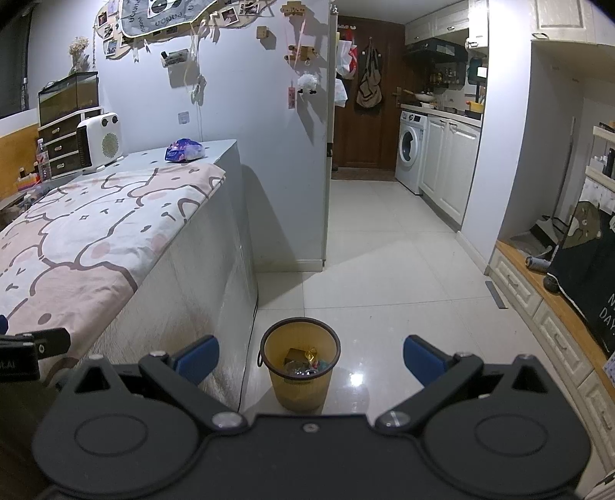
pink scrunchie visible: No.
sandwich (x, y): No sandwich in view.
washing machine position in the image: (412, 144)
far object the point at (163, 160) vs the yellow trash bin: The point at (163, 160).
